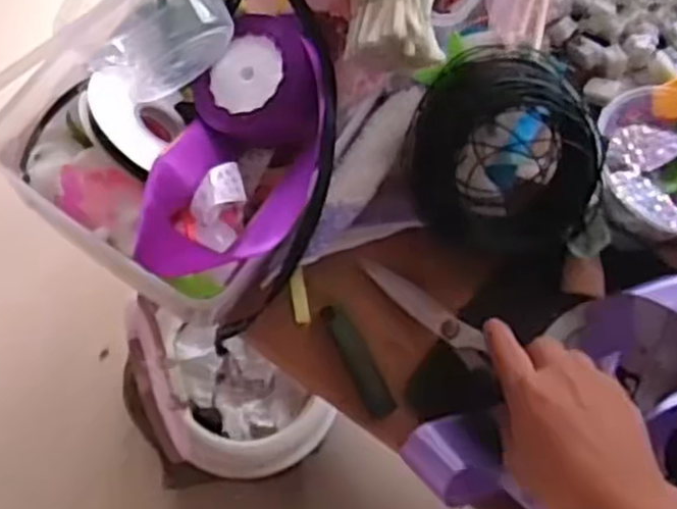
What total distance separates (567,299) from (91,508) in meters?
0.817

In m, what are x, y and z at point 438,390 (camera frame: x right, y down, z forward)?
(0.081, 0.112, 0.722)

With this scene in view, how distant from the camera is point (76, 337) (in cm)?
117.0

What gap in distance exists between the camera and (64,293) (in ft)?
3.802

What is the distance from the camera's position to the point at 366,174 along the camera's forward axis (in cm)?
57.4

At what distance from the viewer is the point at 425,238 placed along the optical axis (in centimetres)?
60.5

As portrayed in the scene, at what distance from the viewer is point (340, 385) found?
22.51 inches

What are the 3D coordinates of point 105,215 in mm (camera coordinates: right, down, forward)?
(-149, -25, 490)

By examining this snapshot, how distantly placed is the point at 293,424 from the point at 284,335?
0.423 metres

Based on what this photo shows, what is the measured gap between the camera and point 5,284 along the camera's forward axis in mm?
1124

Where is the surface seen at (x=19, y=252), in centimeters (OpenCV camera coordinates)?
(-47.3, -0.3, 113.4)

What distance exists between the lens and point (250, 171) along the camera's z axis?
562mm

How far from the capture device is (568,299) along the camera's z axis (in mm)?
602

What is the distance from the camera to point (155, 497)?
46.49 inches
